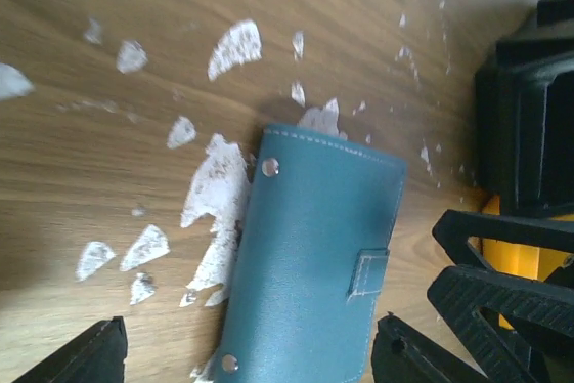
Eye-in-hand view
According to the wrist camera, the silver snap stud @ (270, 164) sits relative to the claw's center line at 2.2 cm up.
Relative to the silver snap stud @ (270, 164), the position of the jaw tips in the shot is lower.
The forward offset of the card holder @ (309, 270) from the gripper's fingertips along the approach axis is 5.5 cm.
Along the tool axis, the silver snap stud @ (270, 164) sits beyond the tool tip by 6.2 cm.
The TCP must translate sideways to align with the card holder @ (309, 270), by 2.4 cm to the right.
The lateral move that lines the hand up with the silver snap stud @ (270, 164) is 0.8 cm to the right.
